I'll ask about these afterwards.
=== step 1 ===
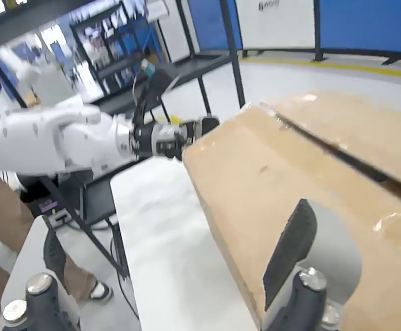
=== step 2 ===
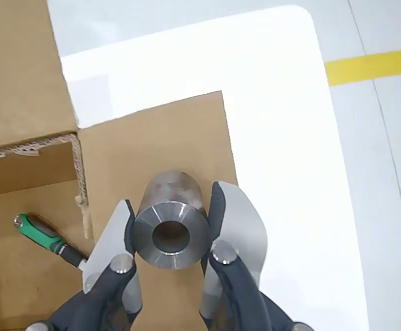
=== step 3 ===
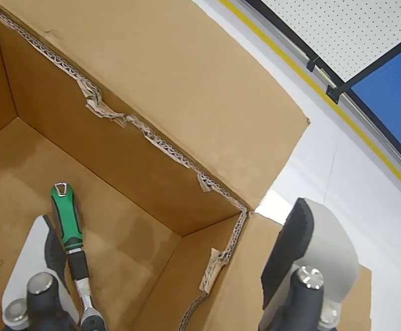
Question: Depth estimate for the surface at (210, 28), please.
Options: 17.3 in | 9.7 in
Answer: 9.7 in

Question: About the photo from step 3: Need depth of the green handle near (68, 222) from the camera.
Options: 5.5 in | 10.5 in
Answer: 10.5 in

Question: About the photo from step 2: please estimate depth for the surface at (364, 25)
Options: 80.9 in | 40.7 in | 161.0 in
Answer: 40.7 in

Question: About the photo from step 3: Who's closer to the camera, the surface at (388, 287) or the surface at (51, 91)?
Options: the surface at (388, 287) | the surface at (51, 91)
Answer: the surface at (51, 91)

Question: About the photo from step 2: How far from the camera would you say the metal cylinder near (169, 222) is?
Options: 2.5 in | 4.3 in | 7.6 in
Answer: 4.3 in

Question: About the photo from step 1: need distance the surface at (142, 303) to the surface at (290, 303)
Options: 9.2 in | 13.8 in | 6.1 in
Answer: 13.8 in

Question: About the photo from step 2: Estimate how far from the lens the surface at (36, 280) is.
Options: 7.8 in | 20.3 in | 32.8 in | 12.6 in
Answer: 12.6 in

